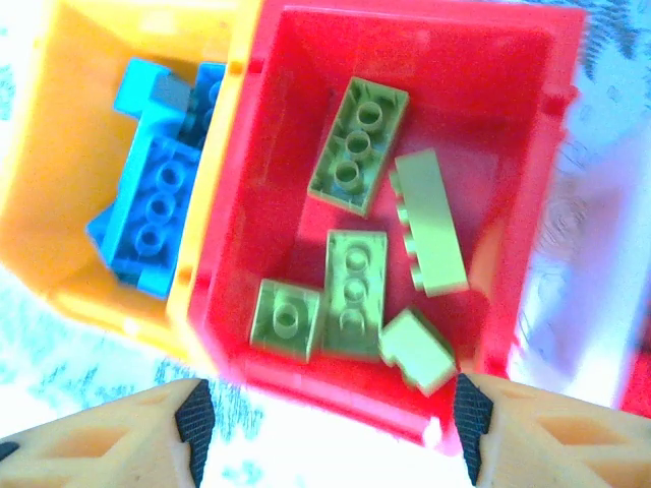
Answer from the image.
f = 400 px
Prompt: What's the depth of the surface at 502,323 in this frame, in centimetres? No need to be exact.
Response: about 13 cm

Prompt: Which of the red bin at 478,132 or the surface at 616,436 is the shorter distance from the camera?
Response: the surface at 616,436

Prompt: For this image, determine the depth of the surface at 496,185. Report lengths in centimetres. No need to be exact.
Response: about 20 cm

